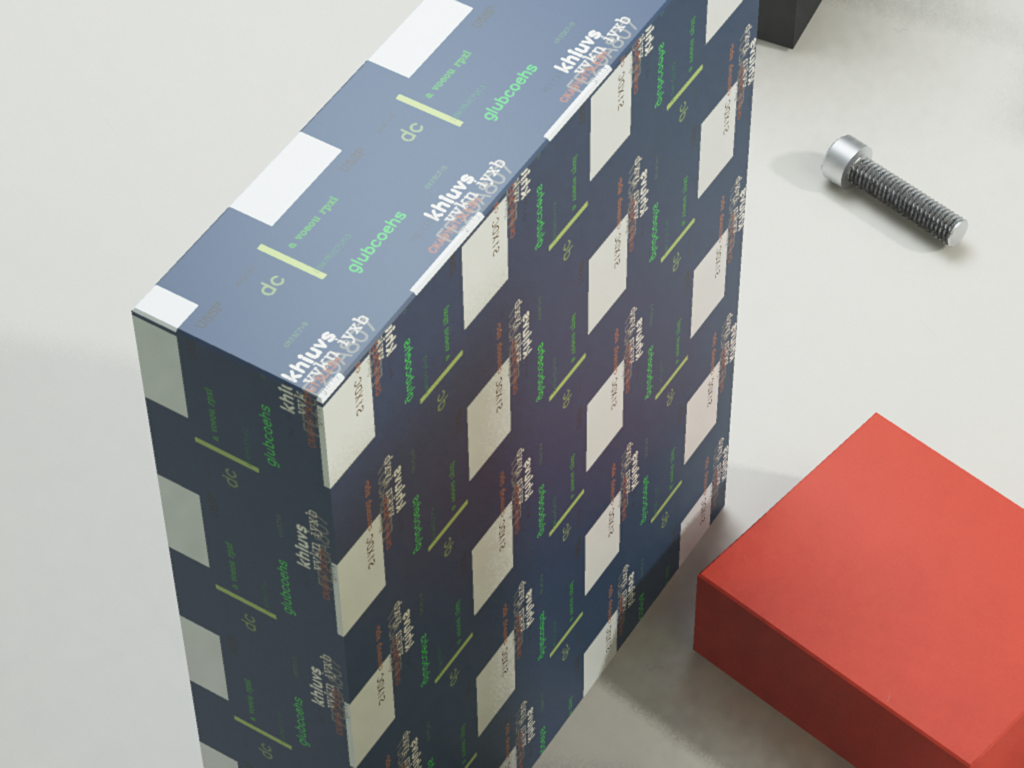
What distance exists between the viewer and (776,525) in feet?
3.29

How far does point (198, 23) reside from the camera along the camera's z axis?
122.4 centimetres

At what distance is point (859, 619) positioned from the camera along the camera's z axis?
3.208 ft

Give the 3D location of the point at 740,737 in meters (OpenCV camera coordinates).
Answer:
(0.075, 0.116, 1.001)

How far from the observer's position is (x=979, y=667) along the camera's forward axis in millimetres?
965

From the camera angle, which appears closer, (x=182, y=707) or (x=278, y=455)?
(x=278, y=455)

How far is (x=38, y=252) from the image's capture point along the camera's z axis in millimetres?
1144

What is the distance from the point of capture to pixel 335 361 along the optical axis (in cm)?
73.9

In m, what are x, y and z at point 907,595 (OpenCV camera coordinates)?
(0.127, 0.068, 0.984)

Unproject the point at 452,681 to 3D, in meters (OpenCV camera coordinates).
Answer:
(-0.017, 0.087, 0.893)

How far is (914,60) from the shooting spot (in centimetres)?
120.6

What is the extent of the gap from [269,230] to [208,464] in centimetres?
6.3

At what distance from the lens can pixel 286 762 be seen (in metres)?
0.87

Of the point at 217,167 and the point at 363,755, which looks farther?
the point at 217,167

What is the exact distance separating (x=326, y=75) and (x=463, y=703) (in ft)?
1.22

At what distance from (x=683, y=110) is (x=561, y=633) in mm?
187

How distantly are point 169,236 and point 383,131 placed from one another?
0.37 metres

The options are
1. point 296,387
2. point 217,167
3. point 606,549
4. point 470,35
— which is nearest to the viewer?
point 296,387

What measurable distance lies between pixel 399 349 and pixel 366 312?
0.01 metres

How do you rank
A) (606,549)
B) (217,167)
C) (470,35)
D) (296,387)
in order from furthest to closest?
(217,167) > (606,549) > (470,35) > (296,387)

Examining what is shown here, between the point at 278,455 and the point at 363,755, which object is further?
the point at 363,755

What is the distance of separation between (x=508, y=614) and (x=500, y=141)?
181 millimetres

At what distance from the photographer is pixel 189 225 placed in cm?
115.3
